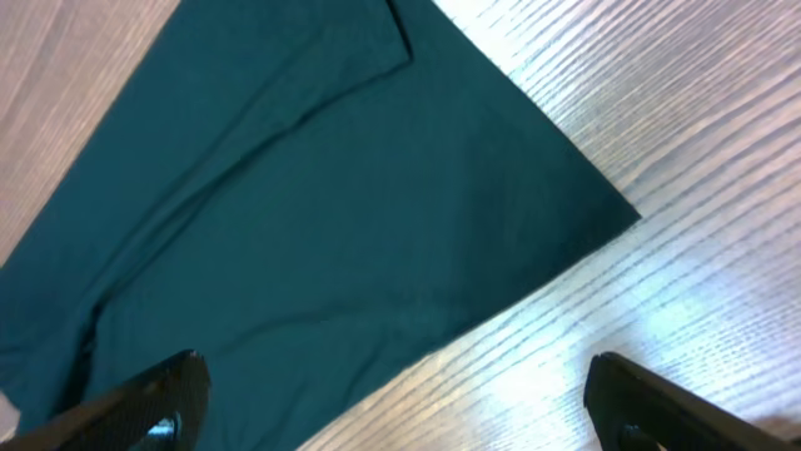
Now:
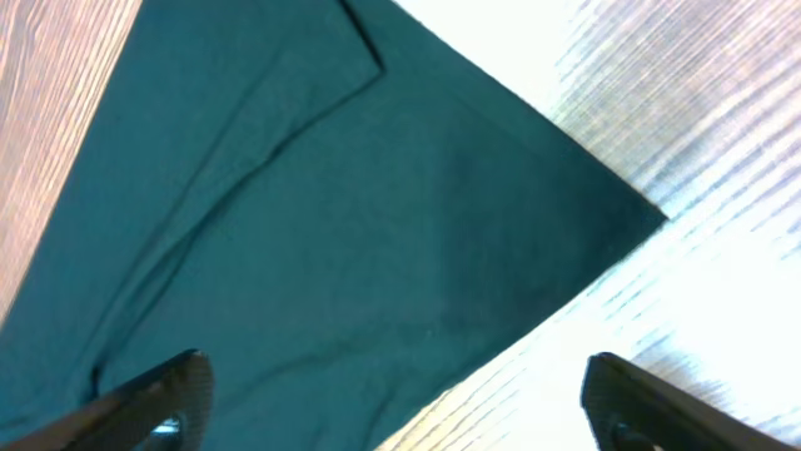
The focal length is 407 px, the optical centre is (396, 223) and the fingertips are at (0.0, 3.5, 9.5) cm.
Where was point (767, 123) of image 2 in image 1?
[732, 144]
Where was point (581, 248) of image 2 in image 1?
[564, 237]
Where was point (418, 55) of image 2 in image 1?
[445, 49]
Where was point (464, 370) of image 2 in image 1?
[447, 338]
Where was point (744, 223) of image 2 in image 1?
[704, 228]
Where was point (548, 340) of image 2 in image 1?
[525, 317]
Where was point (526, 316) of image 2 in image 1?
[509, 294]
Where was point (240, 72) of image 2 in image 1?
[283, 41]
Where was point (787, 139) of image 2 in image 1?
[747, 159]
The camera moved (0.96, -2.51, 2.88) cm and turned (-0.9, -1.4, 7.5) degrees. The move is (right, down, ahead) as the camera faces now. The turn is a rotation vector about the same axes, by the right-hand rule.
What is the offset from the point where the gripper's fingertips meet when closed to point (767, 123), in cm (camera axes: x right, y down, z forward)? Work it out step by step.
In image 1: (732, 144)
Lens distortion: small
With the camera's turn undone = (732, 144) rotated by (0.9, 1.4, -7.5) degrees = (736, 91)
Disparity in y = 91 - 123 = -32 px
Pixels from centre = 91 - 223 = -132 px
Depth = (focal length * move down - pixels from centre * move ahead) / disparity = (407 * (-2.51) - (-132) * 2.88) / (-32) = (-1021.57 - (-380.16)) / (-32) = -641.41 / (-32) = 20.0 cm
Right of the camera: about 18.4 cm
Down from the camera: about -5.0 cm
From the fingertips = (right, down, depth) - fingertips = (18.4, -5.0, 20.0) - (0.0, 3.5, 9.5) = (18.4, -8.5, 10.5) cm
Would the fingertips close on that exact spot? no
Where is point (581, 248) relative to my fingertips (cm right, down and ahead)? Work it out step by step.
In image 1: (564, 237)
Lens distortion: small
With the camera's turn undone = (564, 237) rotated by (0.9, 1.4, -7.5) degrees = (576, 208)
Disparity in y = 208 - 248 = -40 px
Pixels from centre = 208 - 223 = -15 px
Depth = (focal length * move down - pixels from centre * move ahead) / disparity = (407 * (-2.51) - (-15) * 2.88) / (-40) = (-1021.57 - (-43.2)) / (-40) = -978.37 / (-40) = 24.5 cm
Right of the camera = (x - centre x) * depth / focal length = (581 - 396) * 24.5 / 407 = 11.1 cm
Down from the camera = (y - centre y) * depth / focal length = (248 - 223) * 24.5 / 407 = 1.5 cm
From the fingertips = (right, down, depth) - fingertips = (11.1, 1.5, 24.5) - (0.0, 3.5, 9.5) = (11.1, -2.0, 15.0) cm
Would the fingertips close on that exact spot? no
